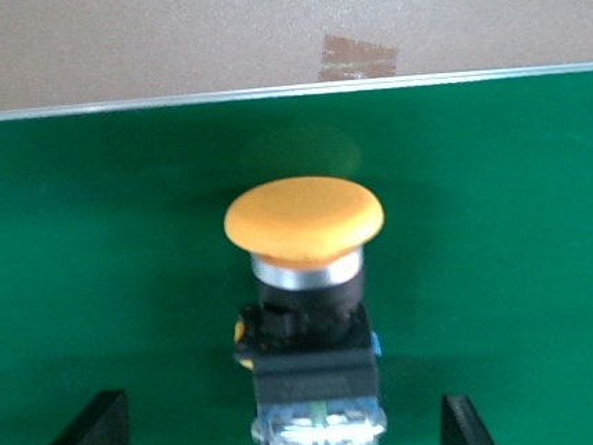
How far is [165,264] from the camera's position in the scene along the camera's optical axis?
0.514 ft

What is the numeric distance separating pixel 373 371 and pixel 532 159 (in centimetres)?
7.5

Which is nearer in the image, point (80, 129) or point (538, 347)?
point (80, 129)

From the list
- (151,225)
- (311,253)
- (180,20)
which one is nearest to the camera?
(311,253)

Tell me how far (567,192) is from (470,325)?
0.162ft

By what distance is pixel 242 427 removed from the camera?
6.84 inches

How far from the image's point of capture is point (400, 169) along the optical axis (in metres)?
0.149

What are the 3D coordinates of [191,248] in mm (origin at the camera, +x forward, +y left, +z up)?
(155, 30, -7)

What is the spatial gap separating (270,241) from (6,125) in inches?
3.06

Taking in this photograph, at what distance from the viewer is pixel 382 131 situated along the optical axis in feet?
0.480

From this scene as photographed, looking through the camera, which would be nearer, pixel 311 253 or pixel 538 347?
pixel 311 253

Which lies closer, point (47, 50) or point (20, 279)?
point (20, 279)

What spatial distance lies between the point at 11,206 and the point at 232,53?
98 mm

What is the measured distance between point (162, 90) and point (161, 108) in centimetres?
7.1

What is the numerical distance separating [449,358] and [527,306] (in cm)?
2.9

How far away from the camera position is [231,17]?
0.201 metres

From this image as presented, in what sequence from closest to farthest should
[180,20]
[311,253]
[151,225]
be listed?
[311,253]
[151,225]
[180,20]

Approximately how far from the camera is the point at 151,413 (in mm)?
172

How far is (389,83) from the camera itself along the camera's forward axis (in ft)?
0.469

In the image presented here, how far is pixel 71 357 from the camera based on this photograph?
16.5cm

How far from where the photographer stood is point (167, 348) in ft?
0.541

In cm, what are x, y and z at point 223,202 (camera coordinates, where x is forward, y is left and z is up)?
(15.2, 2.0, 0.6)

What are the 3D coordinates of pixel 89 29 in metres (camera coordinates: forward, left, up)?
(0.203, 0.078, 0.072)
